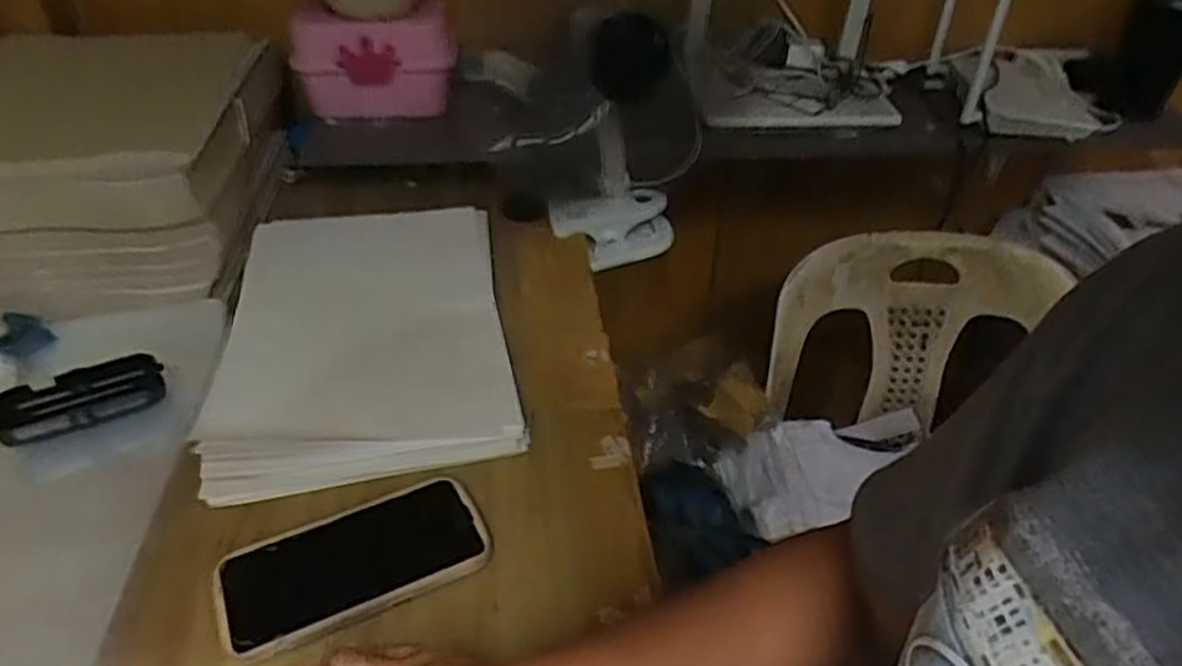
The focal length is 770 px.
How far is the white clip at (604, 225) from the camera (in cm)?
84.1
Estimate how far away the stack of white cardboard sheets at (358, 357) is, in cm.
66.5
